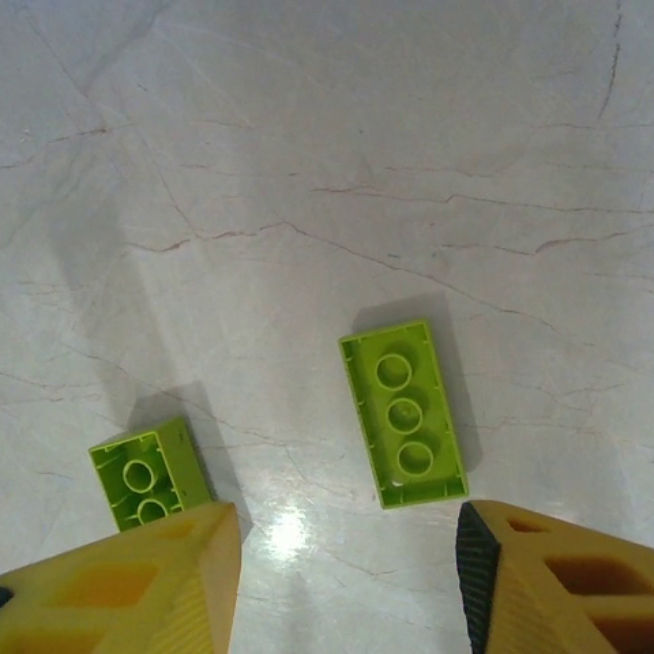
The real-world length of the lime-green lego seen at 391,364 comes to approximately 63 millimeters.
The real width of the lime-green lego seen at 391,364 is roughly 32 millimeters.
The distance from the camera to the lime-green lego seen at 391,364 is 189 millimeters.
